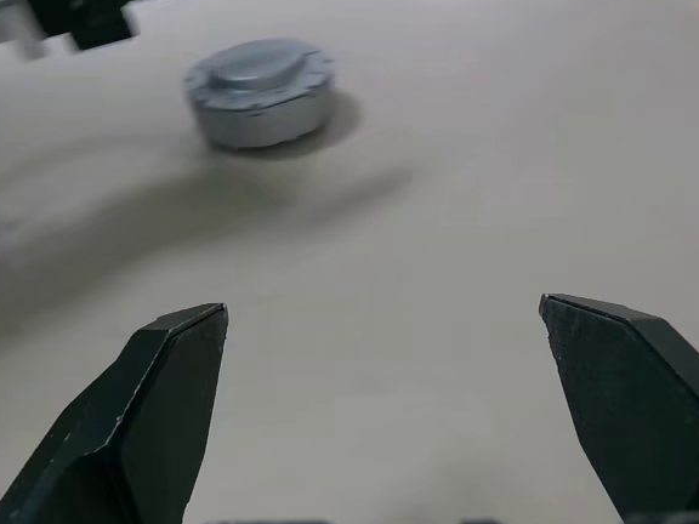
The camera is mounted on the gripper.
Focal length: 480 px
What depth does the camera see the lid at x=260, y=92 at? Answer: approximately 10.8 inches
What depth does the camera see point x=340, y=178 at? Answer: approximately 10.8 inches
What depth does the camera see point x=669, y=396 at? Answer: approximately 2.7 inches
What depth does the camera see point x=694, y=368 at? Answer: approximately 2.7 inches
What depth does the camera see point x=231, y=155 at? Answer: approximately 11.7 inches
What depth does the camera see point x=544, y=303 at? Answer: approximately 4.1 inches
